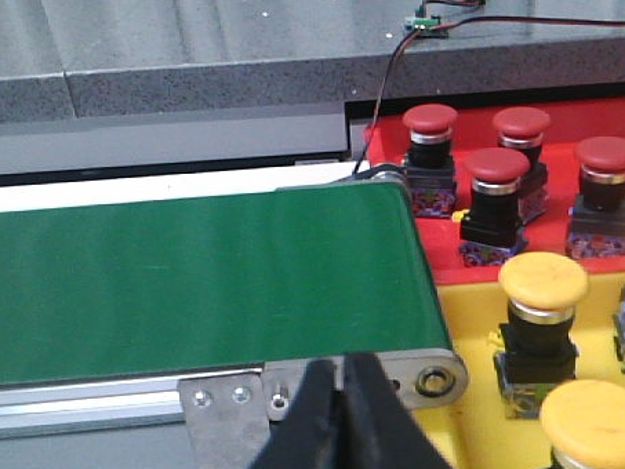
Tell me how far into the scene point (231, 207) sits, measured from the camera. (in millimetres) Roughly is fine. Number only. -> 387
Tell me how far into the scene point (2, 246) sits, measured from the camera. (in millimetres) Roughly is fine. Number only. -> 371
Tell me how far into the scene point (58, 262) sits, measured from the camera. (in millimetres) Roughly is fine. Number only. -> 351
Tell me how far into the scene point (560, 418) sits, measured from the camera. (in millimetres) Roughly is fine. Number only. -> 227
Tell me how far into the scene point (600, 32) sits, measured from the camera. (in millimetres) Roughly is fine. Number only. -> 533
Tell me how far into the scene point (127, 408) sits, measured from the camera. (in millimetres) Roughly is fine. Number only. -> 277
